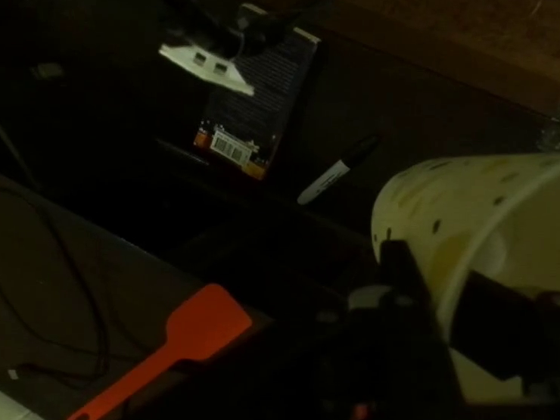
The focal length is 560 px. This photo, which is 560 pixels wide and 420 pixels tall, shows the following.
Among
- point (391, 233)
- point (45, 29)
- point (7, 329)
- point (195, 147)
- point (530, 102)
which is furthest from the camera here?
point (45, 29)

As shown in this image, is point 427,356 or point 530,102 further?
point 530,102

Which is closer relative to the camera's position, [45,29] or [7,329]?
[7,329]

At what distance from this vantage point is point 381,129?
67.7 cm

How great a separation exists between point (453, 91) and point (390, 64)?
0.081 metres

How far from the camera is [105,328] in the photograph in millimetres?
590

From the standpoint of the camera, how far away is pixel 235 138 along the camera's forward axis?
727 mm

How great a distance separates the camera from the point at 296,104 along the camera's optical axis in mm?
696

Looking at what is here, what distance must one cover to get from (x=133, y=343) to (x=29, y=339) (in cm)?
14.6

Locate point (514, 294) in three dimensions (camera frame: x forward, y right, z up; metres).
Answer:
(0.127, 0.055, -0.020)

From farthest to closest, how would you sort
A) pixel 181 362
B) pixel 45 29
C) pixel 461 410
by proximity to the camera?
pixel 45 29 > pixel 181 362 > pixel 461 410

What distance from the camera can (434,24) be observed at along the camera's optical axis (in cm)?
62.1

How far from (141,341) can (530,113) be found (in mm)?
486

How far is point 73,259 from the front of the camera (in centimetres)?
58.3

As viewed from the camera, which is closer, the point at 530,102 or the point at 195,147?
the point at 530,102

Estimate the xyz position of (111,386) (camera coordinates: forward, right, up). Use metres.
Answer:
(0.577, -0.170, -0.179)

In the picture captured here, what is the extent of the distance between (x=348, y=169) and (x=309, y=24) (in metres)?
0.184

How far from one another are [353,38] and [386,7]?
51mm

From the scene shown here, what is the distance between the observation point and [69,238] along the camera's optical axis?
577 mm

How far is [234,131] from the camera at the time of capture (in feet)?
2.380

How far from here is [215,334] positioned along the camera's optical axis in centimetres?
52.9

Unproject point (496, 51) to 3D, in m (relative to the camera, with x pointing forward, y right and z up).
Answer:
(0.603, 0.240, 0.176)

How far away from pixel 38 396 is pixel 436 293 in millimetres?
649
